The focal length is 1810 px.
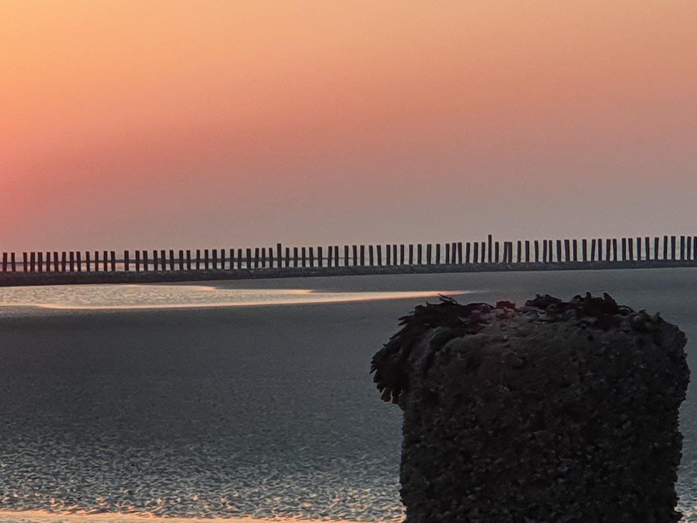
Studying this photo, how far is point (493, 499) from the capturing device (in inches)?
178

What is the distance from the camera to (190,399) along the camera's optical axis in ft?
86.5

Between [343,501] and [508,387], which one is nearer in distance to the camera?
[508,387]

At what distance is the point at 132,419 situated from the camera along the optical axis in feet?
78.0

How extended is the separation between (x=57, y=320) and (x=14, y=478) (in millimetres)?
35210

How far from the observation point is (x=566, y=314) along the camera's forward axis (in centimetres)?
459

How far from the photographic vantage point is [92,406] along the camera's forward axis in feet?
83.9

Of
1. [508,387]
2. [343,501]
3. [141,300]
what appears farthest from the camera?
[141,300]

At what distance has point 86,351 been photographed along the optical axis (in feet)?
122

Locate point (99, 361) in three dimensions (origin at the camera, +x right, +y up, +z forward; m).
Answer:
(-4.77, -1.92, 34.33)

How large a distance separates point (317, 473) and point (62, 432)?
521 centimetres

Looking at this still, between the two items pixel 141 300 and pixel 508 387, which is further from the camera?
pixel 141 300

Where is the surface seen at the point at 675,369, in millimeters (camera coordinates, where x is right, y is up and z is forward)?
(815, -272, 4591)

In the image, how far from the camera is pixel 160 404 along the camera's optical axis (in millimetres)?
25645

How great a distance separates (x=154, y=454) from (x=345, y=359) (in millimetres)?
14331

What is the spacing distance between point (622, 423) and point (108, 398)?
2271 cm

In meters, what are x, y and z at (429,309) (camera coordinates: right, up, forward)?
(0.21, -0.13, 4.82)

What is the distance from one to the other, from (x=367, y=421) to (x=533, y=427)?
18.8 metres

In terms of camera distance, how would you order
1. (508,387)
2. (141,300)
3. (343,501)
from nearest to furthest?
(508,387)
(343,501)
(141,300)

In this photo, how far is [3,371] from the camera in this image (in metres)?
32.1

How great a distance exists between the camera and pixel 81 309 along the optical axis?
205ft

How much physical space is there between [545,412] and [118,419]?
19.7 metres
